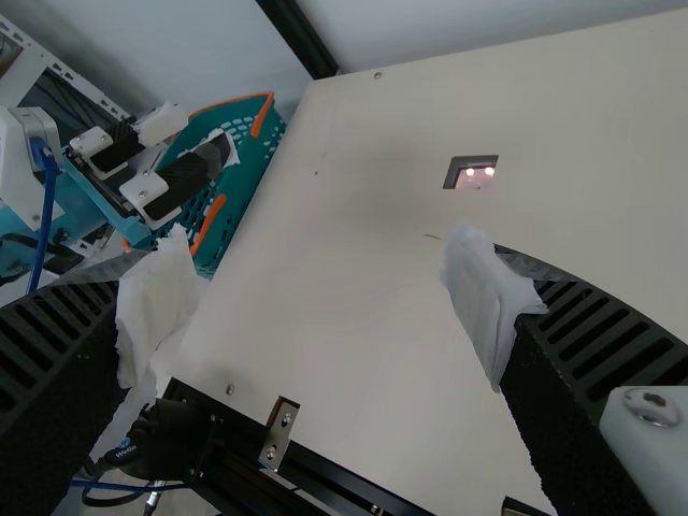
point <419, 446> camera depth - 0.42 metres
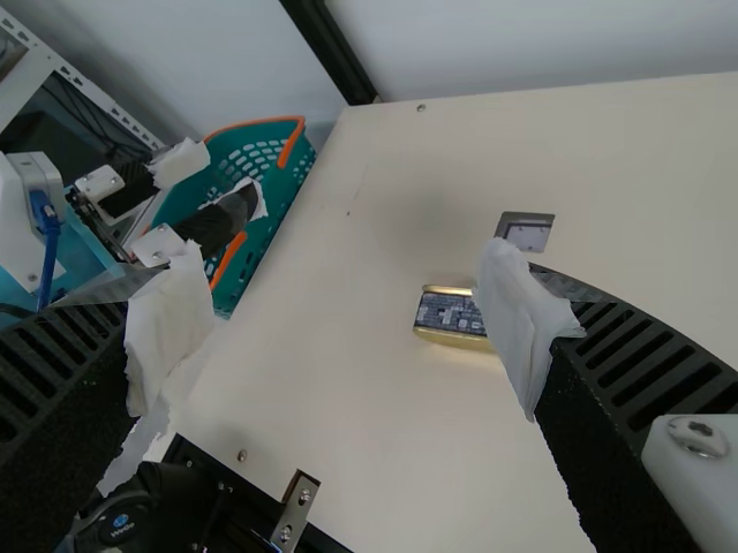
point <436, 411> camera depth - 0.46 metres
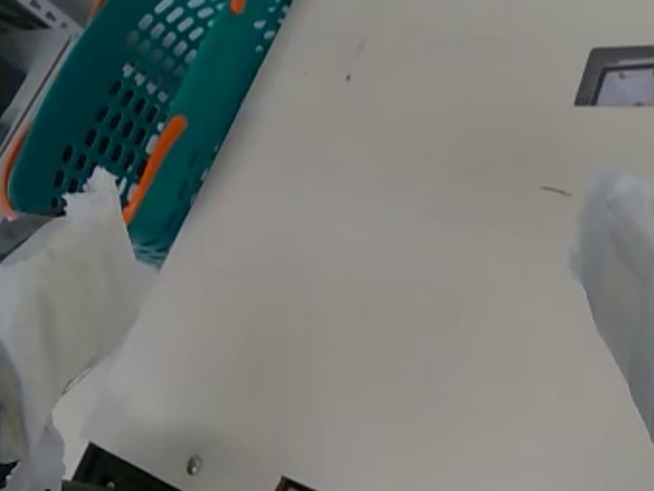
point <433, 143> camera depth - 0.59 metres
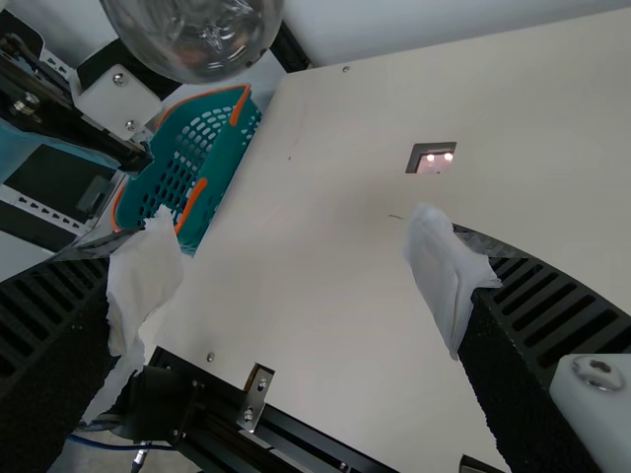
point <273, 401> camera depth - 0.50 metres
